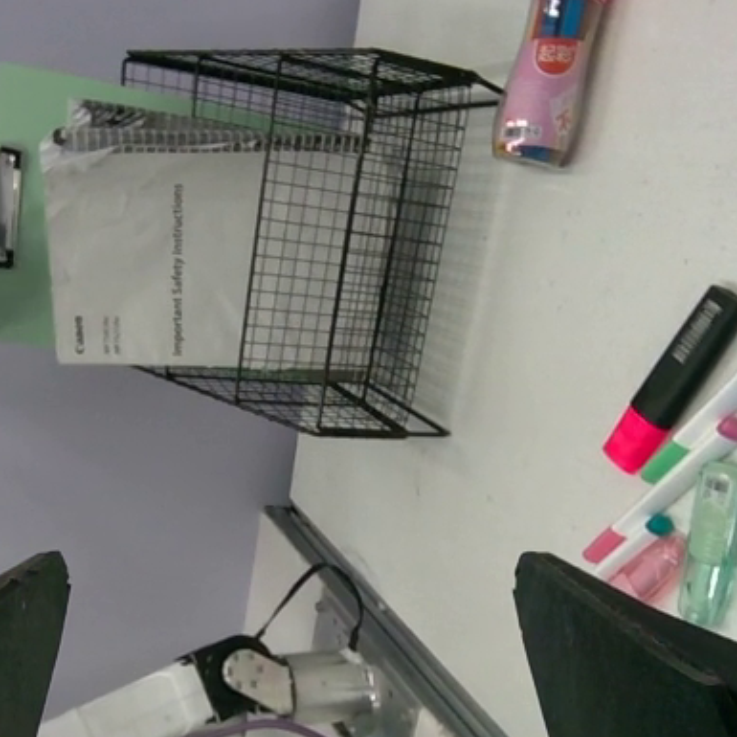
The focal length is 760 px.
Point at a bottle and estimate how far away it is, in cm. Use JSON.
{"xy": [542, 104], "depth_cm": 44.0}
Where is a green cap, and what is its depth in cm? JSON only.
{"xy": [669, 454], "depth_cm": 38.8}
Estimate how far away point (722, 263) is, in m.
0.37
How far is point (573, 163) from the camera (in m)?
0.46
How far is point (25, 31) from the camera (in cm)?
68.5
